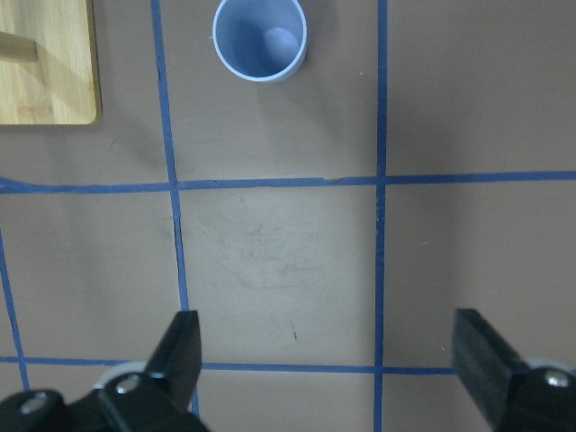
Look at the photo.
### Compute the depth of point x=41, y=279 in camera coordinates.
Approximately 536 millimetres

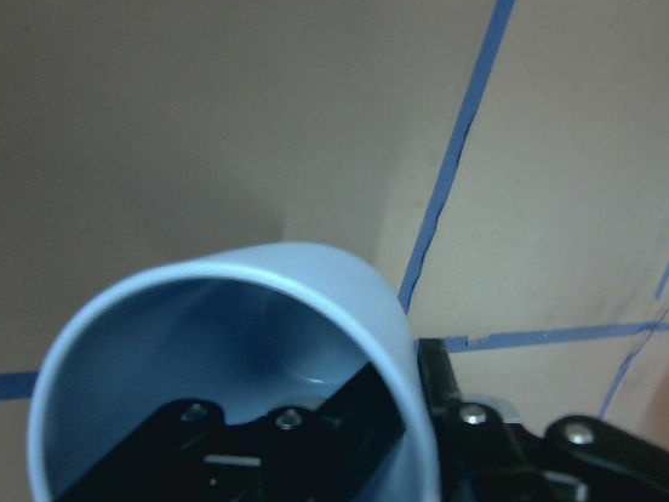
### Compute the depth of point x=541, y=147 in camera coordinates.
Approximately 265 millimetres

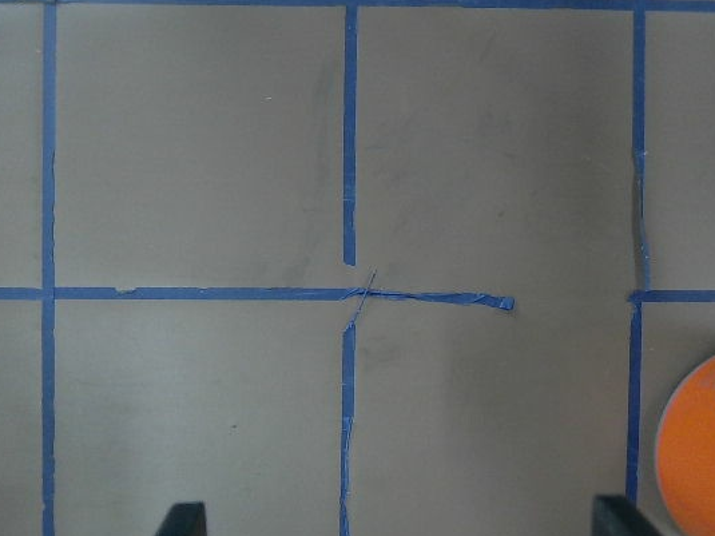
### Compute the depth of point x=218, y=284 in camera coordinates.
Approximately 503 millimetres

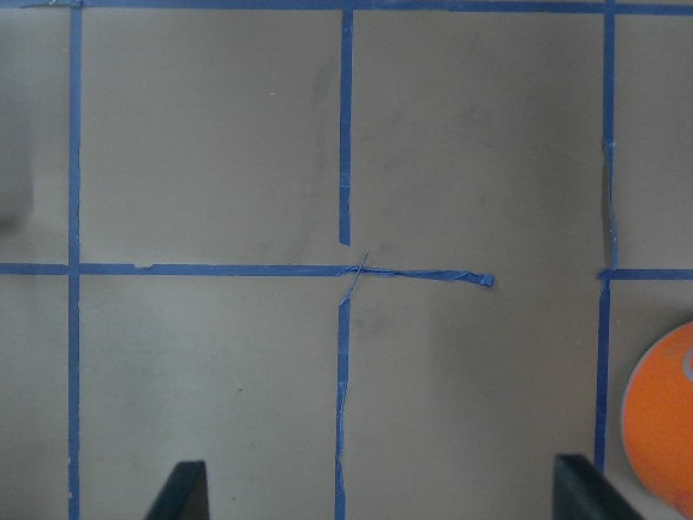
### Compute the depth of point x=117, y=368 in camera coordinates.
Approximately 500 millimetres

